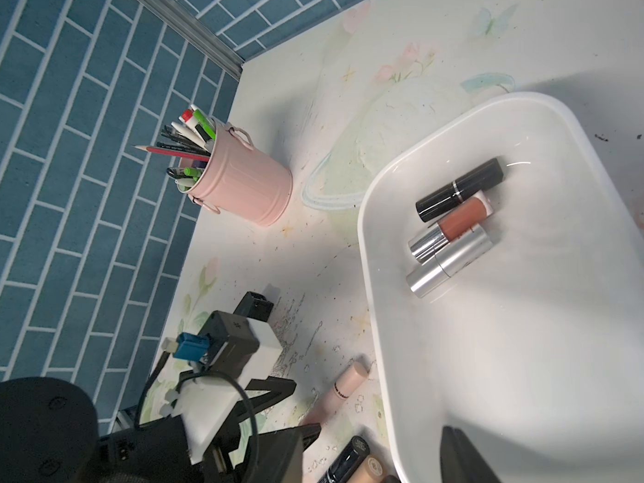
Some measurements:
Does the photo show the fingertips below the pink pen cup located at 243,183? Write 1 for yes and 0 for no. 1
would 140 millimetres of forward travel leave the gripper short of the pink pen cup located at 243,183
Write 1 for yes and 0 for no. 1
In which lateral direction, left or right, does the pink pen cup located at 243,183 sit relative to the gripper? left
